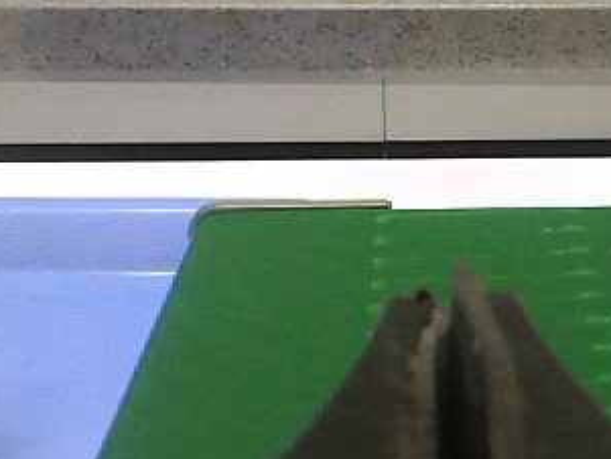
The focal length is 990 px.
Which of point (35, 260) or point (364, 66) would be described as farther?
point (364, 66)

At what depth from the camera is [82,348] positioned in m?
0.45

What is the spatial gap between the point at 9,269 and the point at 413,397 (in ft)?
1.45

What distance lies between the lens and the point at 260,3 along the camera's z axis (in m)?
0.56

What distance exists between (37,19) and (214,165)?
0.414 ft

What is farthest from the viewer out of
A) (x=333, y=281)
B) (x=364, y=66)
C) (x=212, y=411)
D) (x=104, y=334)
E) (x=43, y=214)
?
(x=364, y=66)

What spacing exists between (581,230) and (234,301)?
0.436ft

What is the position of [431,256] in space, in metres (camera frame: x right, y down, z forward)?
(0.046, 0.010, 0.368)

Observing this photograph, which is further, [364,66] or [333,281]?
[364,66]

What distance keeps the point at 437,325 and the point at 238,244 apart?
272 millimetres

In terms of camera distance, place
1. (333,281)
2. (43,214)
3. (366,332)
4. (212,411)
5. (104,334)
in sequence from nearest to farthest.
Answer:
(212,411), (366,332), (333,281), (104,334), (43,214)

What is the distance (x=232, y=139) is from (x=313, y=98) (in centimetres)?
5.7

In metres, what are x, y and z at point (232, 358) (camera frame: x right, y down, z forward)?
(-0.022, 0.040, 0.328)

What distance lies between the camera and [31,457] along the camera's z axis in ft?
1.31

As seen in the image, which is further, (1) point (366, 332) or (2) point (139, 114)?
(2) point (139, 114)

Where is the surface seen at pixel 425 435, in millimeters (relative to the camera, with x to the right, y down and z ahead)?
(10, 17, 83)

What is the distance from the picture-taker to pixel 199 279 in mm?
369

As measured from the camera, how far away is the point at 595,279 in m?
0.35

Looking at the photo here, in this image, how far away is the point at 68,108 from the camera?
1.994 feet

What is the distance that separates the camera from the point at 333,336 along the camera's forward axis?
0.33 metres

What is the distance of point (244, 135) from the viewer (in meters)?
0.61

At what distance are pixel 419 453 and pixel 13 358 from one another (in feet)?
1.29

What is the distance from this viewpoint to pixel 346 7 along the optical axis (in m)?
0.55
